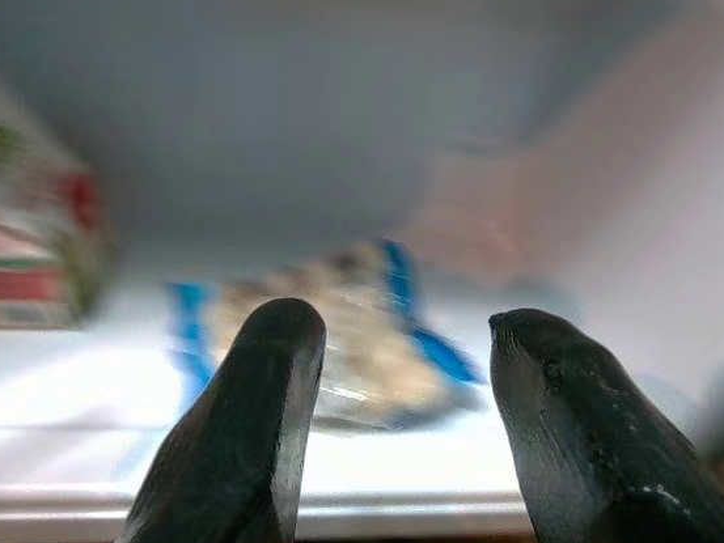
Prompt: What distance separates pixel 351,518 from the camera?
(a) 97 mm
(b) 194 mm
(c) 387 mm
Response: (b)

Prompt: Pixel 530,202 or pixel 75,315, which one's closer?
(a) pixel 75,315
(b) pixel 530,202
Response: (a)

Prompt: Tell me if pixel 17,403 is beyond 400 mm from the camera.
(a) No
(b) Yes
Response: (a)

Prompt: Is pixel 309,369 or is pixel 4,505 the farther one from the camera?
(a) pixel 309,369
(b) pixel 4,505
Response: (b)

